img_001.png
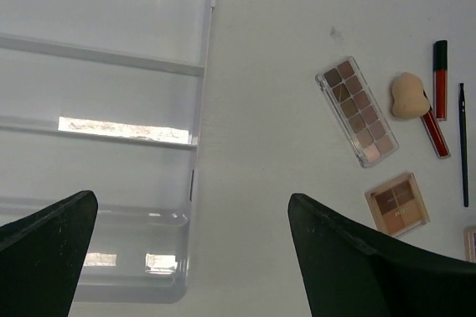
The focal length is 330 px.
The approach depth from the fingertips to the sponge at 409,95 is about 22.0 cm.
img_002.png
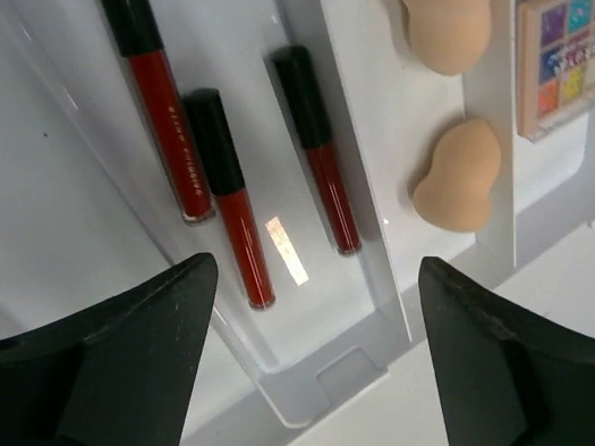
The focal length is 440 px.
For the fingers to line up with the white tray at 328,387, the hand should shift 0.2 cm to the right.
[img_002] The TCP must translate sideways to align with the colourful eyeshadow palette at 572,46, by 12.4 cm to the right.
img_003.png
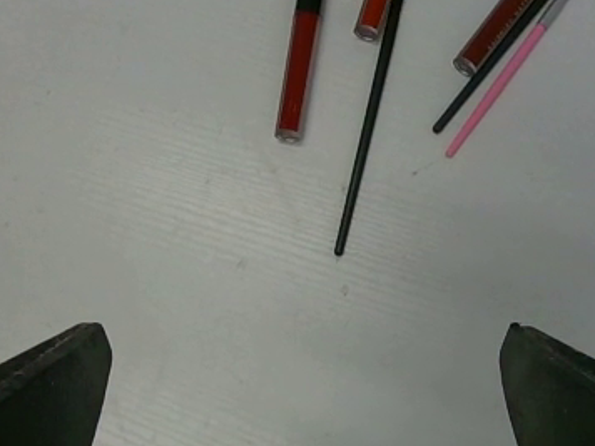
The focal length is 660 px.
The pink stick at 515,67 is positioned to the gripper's right.
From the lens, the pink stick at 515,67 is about 32.4 cm away.
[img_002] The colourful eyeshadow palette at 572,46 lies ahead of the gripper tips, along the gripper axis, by 12.3 cm.
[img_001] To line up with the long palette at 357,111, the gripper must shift right.
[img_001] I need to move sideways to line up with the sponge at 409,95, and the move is 24.4 cm to the right.
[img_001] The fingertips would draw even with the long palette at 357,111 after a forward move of 21.4 cm.
